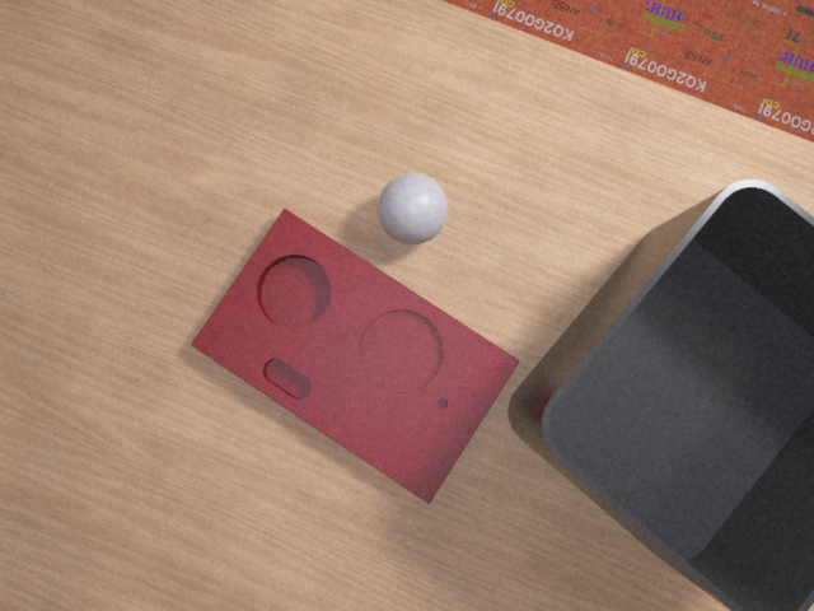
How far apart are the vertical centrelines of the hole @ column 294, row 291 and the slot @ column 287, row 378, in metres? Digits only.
0.049

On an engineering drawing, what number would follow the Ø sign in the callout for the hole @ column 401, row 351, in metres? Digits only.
0.047

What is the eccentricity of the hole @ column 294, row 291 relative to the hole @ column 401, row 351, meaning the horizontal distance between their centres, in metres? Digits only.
0.069

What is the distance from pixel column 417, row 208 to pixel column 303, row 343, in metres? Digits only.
0.099

